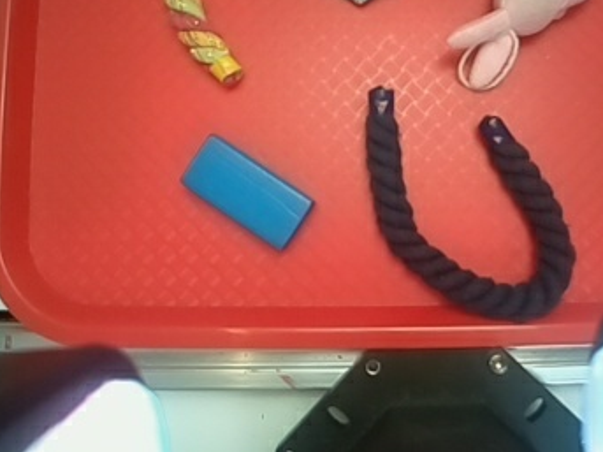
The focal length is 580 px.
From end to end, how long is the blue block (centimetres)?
Roughly 6.1 centimetres.

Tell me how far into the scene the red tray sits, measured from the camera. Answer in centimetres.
The depth is 28.7 centimetres.

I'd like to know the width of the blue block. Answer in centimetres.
Close to 2.8 centimetres.

